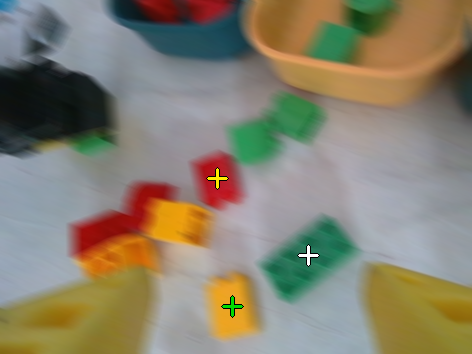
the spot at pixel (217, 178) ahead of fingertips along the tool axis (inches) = 6.7
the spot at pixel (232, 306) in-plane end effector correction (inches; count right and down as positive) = -0.7, +4.9
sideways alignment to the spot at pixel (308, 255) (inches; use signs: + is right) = +1.5
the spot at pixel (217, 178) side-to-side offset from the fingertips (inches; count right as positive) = -1.3
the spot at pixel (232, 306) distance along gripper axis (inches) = 3.7
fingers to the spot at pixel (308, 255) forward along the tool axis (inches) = 4.1
